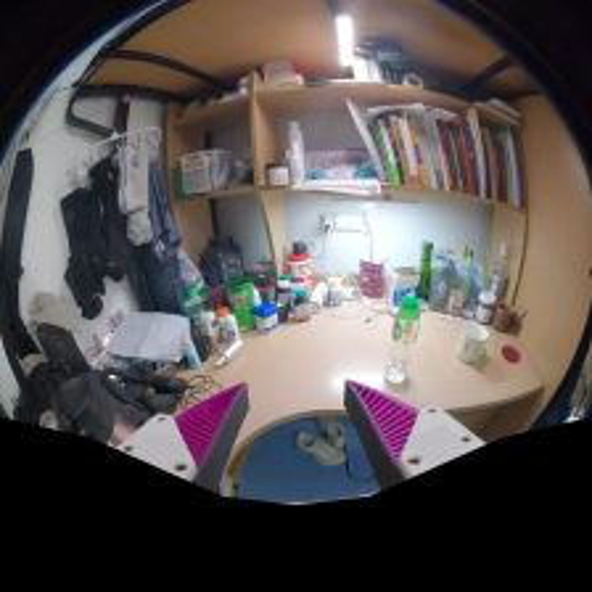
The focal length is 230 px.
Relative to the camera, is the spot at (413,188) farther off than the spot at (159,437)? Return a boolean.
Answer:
true
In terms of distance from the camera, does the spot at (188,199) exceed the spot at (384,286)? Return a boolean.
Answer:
false
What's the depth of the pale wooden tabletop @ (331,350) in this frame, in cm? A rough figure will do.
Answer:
66 cm
